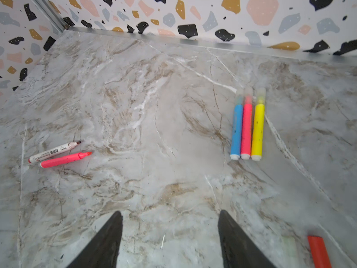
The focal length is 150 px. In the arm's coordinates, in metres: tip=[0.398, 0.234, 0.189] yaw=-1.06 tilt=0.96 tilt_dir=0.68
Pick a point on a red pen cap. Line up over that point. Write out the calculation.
Red pen cap: at (318, 253)
Where the gripper would land: (193, 216)
Offset right in the picture ~ 0.153 m
Offset up in the picture ~ -0.039 m
Picture right, in the arm's axes = (cos(yaw), sin(yaw)) = (cos(-1.06), sin(-1.06)) = (0.489, -0.872)
Picture up, in the arm's axes = (-sin(yaw), cos(yaw)) = (0.872, 0.489)
Move = offset right * picture right + offset up * picture up = 0.153 * (0.489, -0.872) + (-0.039) * (0.872, 0.489) = (0.041, -0.152) m
Goal = tip + move = (0.398, 0.234) + (0.041, -0.152) = (0.439, 0.082) m
Length of the move = sqrt(0.041**2 + (-0.152)**2) = 0.157 m
Lined up to begin with (within 0.02 m)? 0.157 >= 0.02, so no
